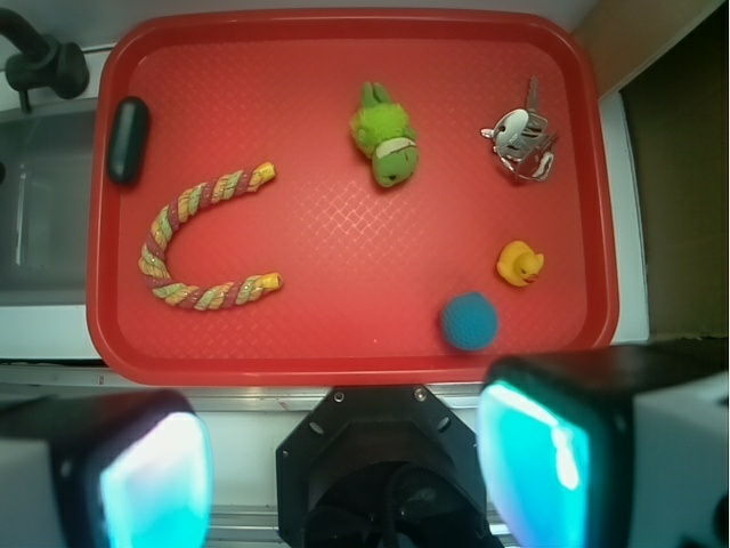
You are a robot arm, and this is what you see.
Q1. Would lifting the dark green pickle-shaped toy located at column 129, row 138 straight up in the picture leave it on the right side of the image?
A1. no

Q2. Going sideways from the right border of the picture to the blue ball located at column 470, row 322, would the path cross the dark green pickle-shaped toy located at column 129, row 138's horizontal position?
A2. no

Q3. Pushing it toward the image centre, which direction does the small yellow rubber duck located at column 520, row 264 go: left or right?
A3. left

